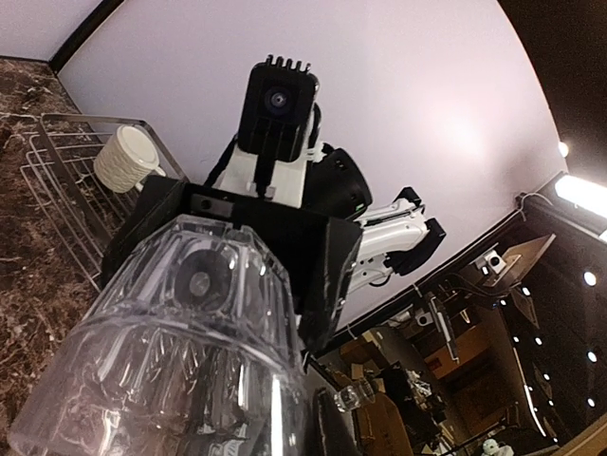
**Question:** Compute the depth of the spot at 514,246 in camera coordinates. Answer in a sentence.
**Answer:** From the lens, the spot at 514,246 is about 74.1 centimeters away.

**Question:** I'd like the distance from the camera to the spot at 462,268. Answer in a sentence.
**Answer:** The distance from the camera to the spot at 462,268 is 76.2 centimeters.

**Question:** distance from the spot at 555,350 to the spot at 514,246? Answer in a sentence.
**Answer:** The distance from the spot at 555,350 to the spot at 514,246 is 435.2 centimeters.

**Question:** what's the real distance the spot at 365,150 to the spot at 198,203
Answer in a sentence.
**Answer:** The estimated distance from the spot at 198,203 to the spot at 365,150 is 55.5 centimeters.

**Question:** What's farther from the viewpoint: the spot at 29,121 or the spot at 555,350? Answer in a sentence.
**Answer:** Of the spot at 29,121 and the spot at 555,350, the one farther from the camera is the spot at 555,350.

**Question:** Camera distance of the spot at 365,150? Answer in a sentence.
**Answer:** Looking through the camera, the spot at 365,150 is about 67.9 centimeters away.

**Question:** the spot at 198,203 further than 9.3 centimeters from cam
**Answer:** yes

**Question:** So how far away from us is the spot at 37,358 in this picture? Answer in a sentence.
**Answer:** The distance between the lens and the spot at 37,358 is 25.4 centimeters.

